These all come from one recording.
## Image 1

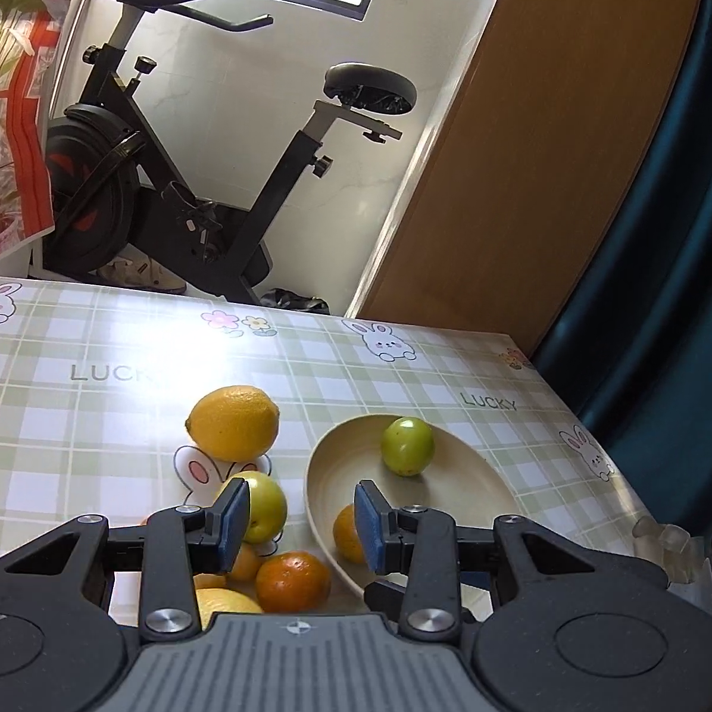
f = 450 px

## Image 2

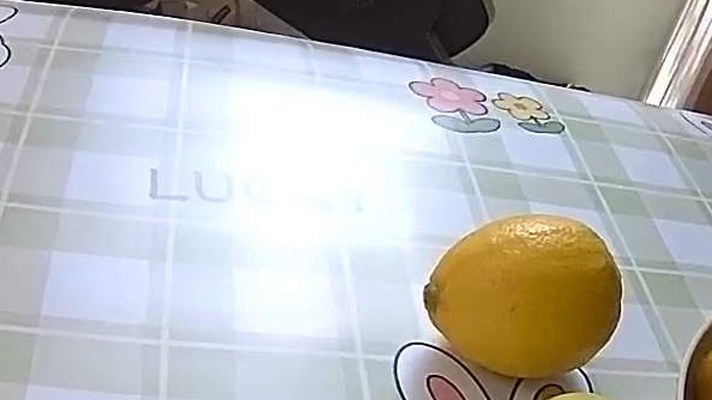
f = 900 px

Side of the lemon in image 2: right.
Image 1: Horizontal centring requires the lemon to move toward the right.
